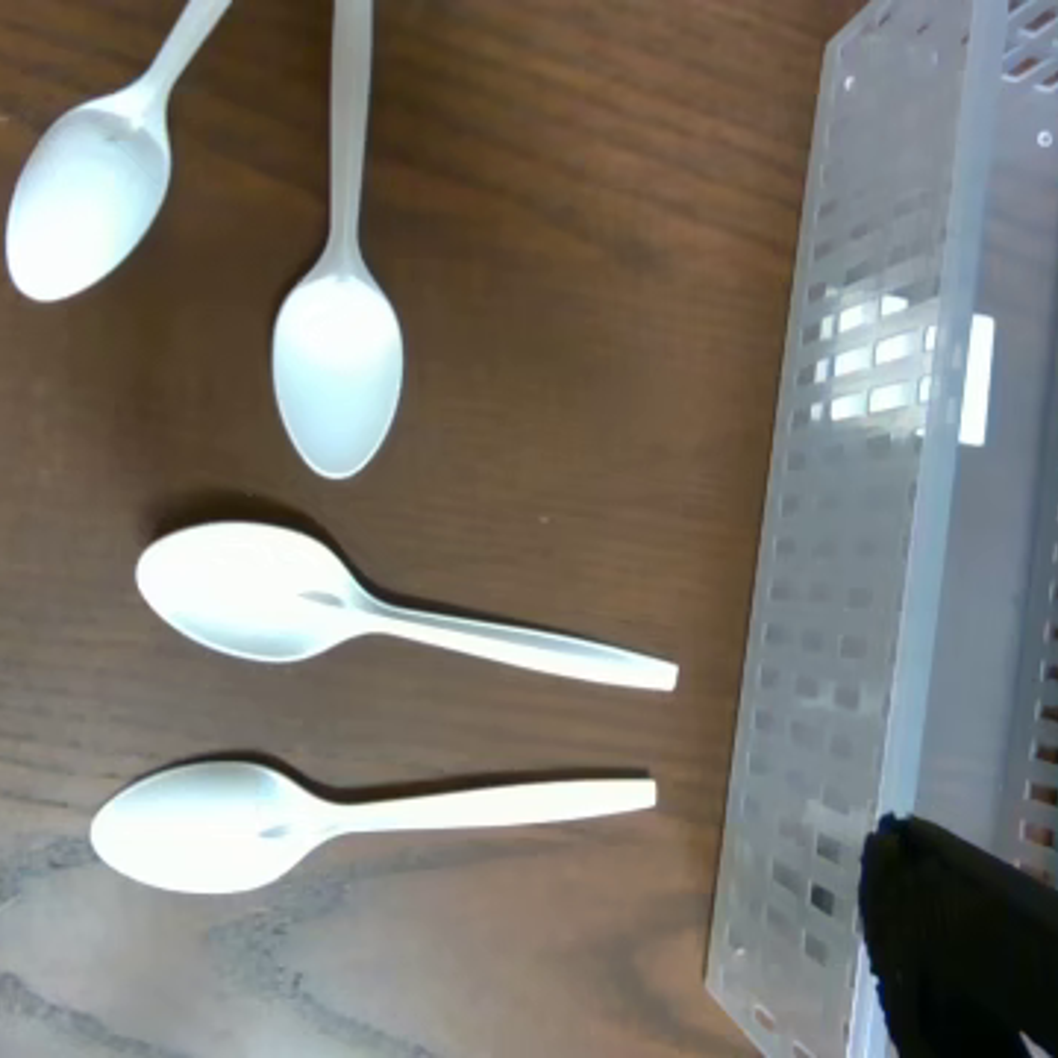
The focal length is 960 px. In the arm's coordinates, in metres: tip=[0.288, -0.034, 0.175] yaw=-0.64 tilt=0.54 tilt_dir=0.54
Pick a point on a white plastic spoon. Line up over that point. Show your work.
White plastic spoon: pixel (92, 180)
Where the gripper would land: (255, 669)
Error right in the image ≈ -0.047 m
Error up in the image ≈ 0.136 m
Image right, in the arm's axes = (cos(yaw), sin(yaw)) = (cos(-0.64), sin(-0.64)) = (0.802, -0.597)
Image up, in the arm's axes = (-sin(yaw), cos(yaw)) = (0.597, 0.802)
Move = error right * image right + error up * image up = -0.047 * (0.802, -0.597) + 0.136 * (0.597, 0.802) = (0.043, 0.137) m
New position = tip + move = (0.288, -0.034) + (0.043, 0.137) = (0.331, 0.103) m
Distance to move = sqrt(0.043^2 + 0.137^2) = 0.144 m
Lined up to begin with (within 0.02 m)? 0.144 >= 0.02, so no
